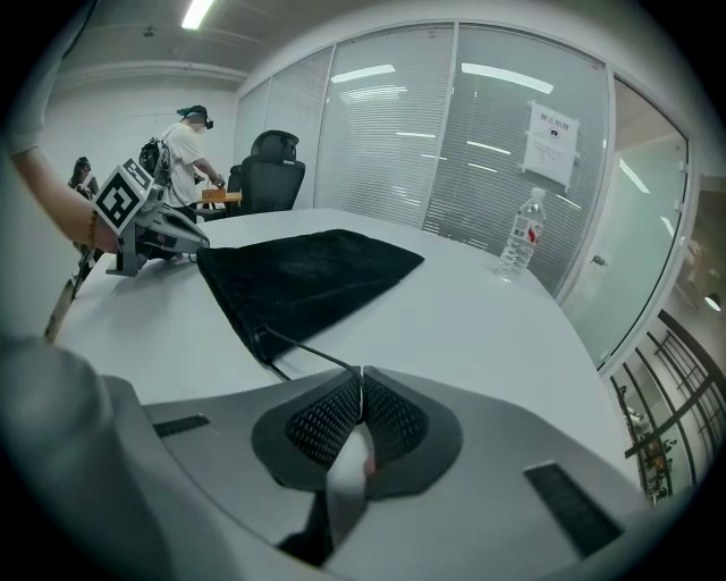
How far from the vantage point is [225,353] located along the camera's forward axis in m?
0.111

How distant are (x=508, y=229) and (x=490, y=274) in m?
0.824

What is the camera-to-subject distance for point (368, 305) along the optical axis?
195 millimetres

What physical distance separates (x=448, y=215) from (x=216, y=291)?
1226 mm

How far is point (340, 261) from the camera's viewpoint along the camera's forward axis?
274mm

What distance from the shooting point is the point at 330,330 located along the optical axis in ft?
0.507

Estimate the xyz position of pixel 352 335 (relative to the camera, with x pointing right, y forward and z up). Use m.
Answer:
(-0.011, 0.155, -0.046)

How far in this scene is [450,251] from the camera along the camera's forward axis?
1.576ft

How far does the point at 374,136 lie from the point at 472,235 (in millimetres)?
1006

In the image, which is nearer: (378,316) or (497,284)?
(378,316)

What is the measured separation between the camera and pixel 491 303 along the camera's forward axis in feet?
0.801

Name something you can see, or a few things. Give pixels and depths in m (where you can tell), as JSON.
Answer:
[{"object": "bag", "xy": [297, 271], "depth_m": 0.223}, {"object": "person", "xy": [187, 142]}, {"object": "clear water bottle", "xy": [518, 237]}]

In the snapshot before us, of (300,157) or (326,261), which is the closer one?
(326,261)

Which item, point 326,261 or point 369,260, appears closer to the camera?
point 326,261

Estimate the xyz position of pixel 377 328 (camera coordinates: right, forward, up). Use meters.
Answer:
(0.013, 0.167, -0.043)

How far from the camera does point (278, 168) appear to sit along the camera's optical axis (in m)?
0.769

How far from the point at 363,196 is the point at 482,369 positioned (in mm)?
1403

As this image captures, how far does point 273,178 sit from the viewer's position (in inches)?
31.07
